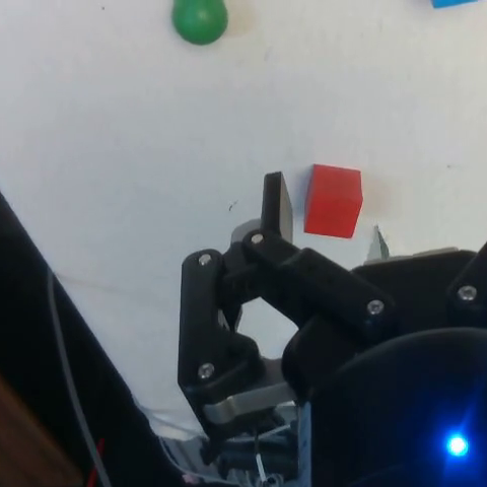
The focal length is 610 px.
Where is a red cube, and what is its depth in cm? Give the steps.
Location: (333, 201)
Opposite edges: (327, 235), (335, 167)
Size in the image = √((335 − 327)² + (235 − 167)²) = 68 px
True size ≈ 6.8 cm
Distance from the camera = focal length × true size ÷ size in the image = 610 × 6.8 ÷ 68 = 61.0 cm
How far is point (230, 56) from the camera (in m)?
0.538
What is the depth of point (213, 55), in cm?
53.7
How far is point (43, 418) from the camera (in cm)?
103.1
